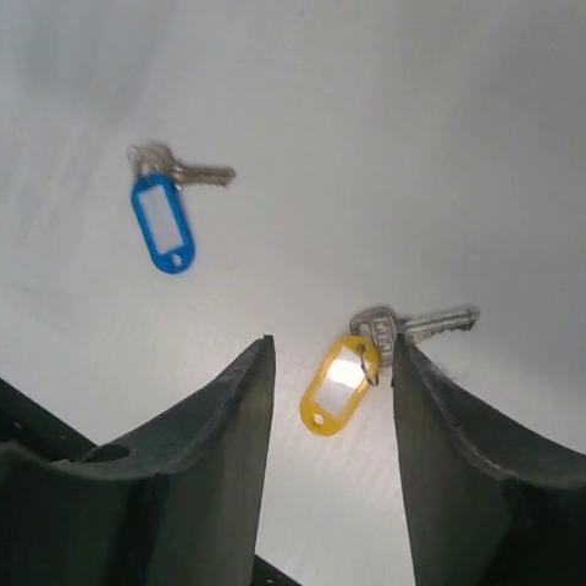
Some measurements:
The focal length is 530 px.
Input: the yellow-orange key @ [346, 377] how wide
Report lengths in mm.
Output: That'd be about 22 millimetres.
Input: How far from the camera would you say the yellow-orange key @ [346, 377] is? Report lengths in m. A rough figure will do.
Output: 0.23 metres or so.
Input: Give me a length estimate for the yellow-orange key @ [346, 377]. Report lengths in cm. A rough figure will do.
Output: My estimate is 5 centimetres.
